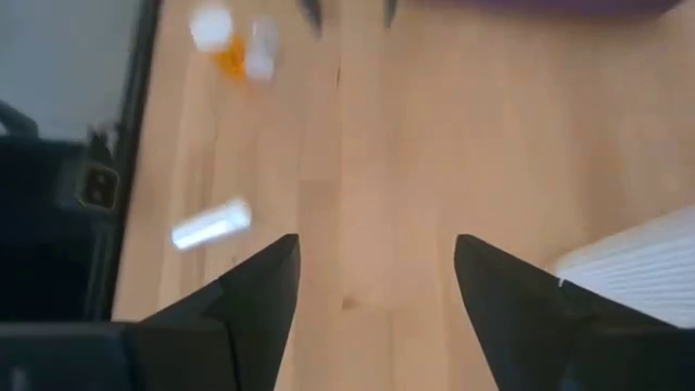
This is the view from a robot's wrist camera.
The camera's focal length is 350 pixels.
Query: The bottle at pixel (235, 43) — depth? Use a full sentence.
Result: From the lens, the bottle at pixel (235, 43) is about 14.3in away.
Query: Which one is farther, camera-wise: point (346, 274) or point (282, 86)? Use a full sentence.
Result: From the camera's viewpoint, the farther of point (346, 274) and point (282, 86) is point (282, 86).
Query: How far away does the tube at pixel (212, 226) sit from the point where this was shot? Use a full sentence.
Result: From the lens, the tube at pixel (212, 226) is about 13.3in away.
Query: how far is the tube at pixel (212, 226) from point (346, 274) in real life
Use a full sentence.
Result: Point (346, 274) and the tube at pixel (212, 226) are 5.4in apart.
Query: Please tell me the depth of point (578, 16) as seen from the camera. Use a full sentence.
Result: Point (578, 16) is at a depth of 15.3in.
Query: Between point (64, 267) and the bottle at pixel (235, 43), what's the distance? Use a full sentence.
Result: Between point (64, 267) and the bottle at pixel (235, 43), the distance is 11.5in.
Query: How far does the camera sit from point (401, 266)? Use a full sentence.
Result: Measured from the camera, point (401, 266) is 13.2in away.
